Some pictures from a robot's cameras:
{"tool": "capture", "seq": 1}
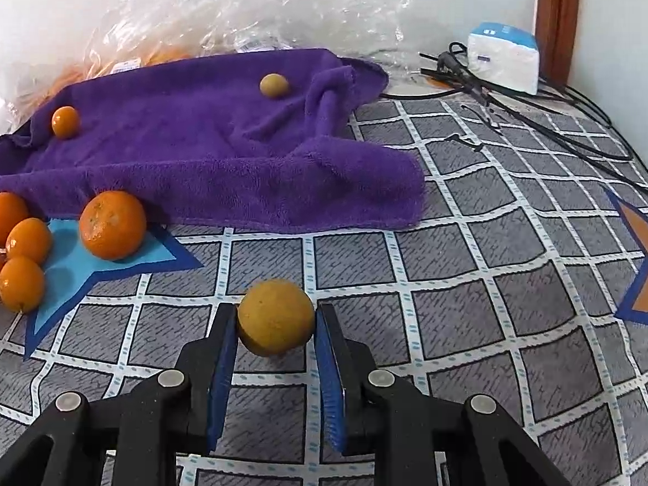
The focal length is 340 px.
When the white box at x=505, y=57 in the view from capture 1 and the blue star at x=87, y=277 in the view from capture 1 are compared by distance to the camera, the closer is the blue star.
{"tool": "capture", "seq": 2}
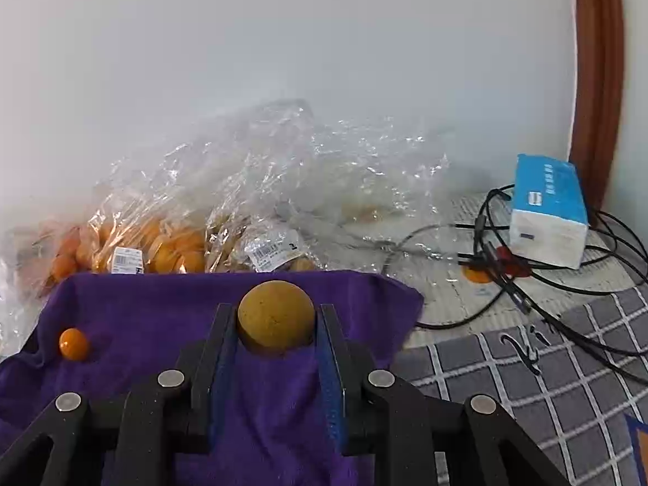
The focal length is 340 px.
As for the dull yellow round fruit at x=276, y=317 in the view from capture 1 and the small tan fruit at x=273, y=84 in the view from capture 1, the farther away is the small tan fruit.
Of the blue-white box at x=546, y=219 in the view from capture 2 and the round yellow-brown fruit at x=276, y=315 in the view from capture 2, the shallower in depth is the round yellow-brown fruit.
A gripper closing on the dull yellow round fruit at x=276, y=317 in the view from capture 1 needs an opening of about 2.5 centimeters.
